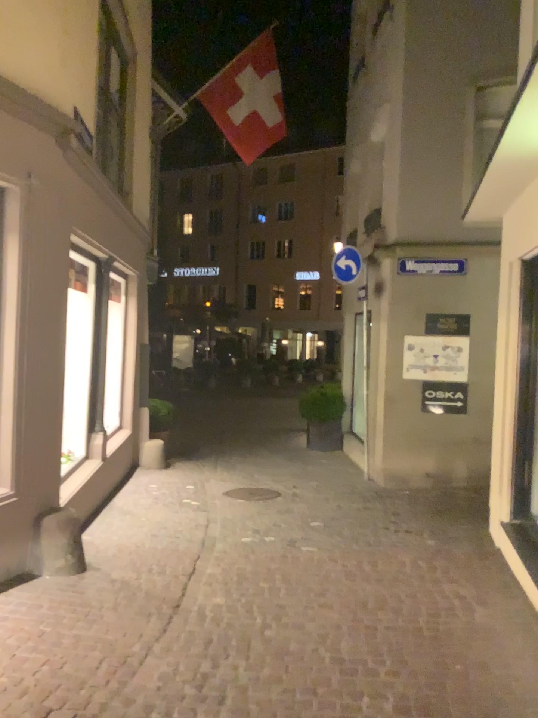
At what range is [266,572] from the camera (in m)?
4.48

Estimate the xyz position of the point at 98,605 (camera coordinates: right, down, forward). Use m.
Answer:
(-1.07, 1.60, 3.75)

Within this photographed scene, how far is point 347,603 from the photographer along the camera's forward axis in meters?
3.90

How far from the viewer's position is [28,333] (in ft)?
13.6

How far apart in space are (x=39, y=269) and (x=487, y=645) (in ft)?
12.3

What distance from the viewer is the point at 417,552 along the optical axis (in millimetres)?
4961

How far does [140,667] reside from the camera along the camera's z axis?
10.0 feet

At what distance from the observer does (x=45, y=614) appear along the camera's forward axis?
3574 millimetres

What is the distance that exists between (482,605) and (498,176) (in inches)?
115

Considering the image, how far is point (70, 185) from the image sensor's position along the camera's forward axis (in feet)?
15.6

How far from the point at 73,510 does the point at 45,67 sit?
3318 millimetres

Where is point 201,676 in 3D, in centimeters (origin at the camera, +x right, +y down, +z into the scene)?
(-33, 163, 299)

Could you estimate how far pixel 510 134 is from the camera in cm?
335

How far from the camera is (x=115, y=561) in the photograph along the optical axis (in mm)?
4570

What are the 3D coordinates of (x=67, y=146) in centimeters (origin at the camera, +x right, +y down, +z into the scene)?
(-156, -159, 463)

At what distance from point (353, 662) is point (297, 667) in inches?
12.1
